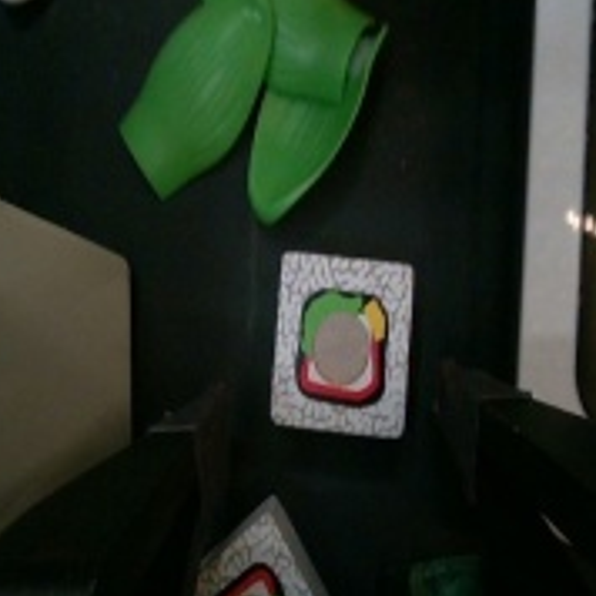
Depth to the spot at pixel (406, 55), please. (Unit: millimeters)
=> 169 millimeters.
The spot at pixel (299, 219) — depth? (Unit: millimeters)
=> 170 millimeters.
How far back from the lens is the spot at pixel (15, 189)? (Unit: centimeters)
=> 17.9 centimeters.
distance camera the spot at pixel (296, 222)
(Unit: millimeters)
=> 170 millimeters.
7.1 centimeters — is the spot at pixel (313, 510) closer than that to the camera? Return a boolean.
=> False
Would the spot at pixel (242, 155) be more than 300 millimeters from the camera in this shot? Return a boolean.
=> False
